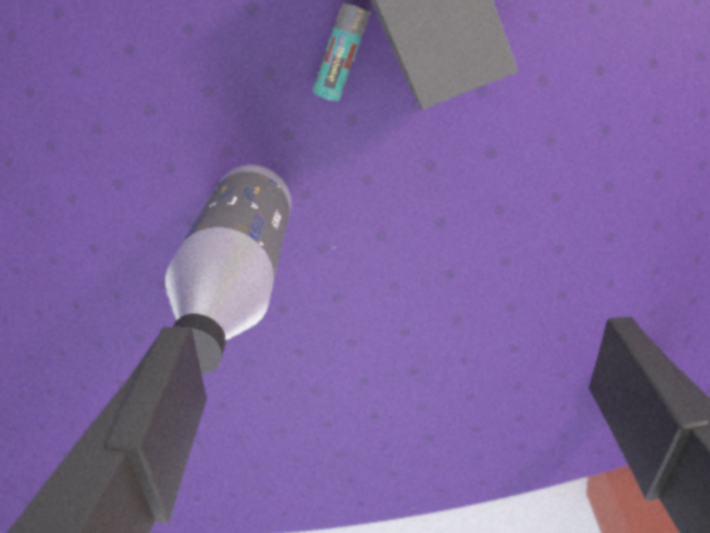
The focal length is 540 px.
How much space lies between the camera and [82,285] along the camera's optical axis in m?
0.474

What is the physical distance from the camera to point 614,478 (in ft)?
4.617

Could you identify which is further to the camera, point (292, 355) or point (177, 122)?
point (292, 355)

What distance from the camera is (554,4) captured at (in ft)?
1.171

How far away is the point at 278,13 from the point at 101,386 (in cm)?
42.5

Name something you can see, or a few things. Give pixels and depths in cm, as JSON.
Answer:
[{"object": "bottle", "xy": [230, 260], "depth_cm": 29.7}, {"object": "box", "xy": [432, 3], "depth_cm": 28.6}, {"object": "battery", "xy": [340, 51], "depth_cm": 35.7}]

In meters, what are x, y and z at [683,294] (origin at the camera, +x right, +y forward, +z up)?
(0.341, 0.488, -0.031)

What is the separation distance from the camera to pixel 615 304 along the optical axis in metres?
0.491

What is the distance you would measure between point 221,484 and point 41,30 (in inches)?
21.03

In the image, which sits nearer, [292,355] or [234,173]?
[234,173]

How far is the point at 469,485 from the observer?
62.0 cm

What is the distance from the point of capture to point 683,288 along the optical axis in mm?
484

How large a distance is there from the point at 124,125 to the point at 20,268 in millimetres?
197

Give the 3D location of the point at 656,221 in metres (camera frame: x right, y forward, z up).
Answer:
(0.282, 0.447, 0.040)

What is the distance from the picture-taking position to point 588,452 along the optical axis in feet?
1.971

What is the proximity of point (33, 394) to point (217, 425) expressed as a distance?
0.231 m

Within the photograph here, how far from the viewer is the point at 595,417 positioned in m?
0.569
